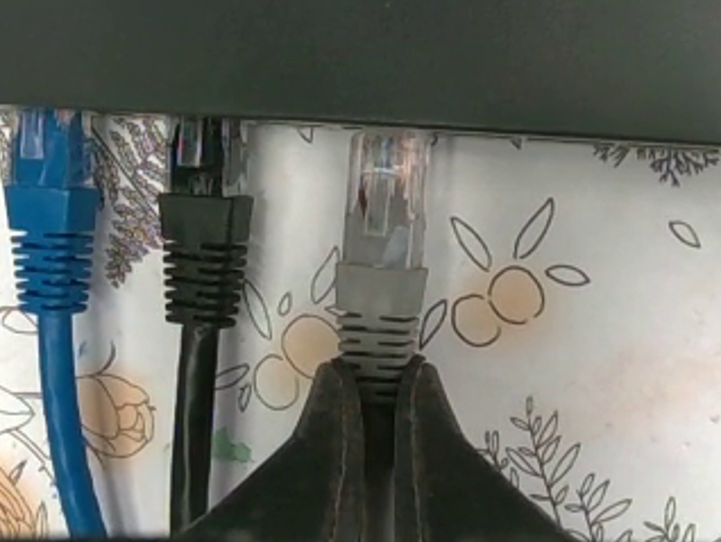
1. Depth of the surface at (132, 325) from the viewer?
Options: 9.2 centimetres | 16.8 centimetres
16.8 centimetres
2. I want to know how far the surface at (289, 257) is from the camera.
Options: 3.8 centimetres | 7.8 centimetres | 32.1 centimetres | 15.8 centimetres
15.8 centimetres
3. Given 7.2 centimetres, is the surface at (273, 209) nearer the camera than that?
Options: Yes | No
No
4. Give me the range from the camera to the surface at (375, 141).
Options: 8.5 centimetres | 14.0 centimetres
14.0 centimetres
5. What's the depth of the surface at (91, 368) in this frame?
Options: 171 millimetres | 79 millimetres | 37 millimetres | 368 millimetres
171 millimetres
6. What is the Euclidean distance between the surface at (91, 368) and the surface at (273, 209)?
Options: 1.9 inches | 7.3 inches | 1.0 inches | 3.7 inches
1.9 inches
